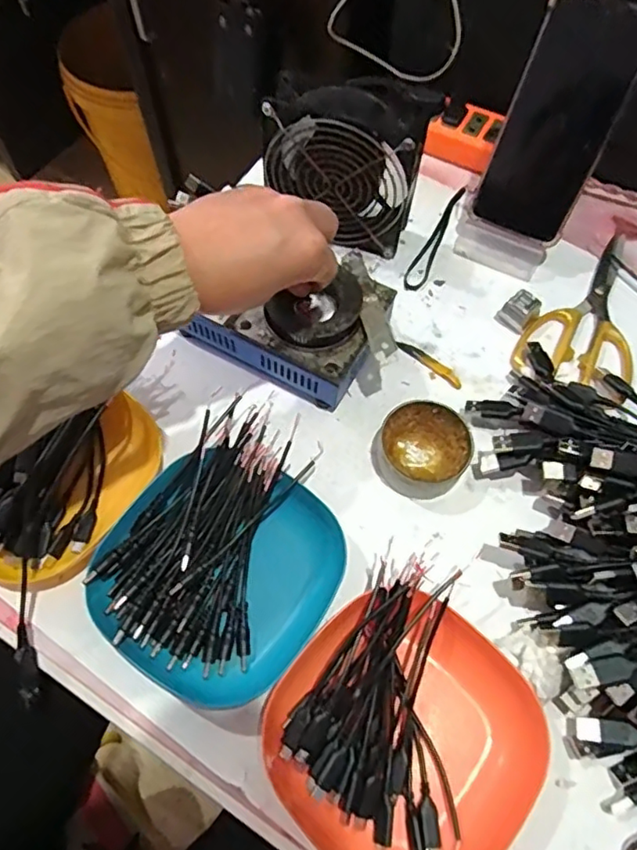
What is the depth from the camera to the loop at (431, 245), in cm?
52.0
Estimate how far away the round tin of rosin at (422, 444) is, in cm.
42.0
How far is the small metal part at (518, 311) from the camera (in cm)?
47.7
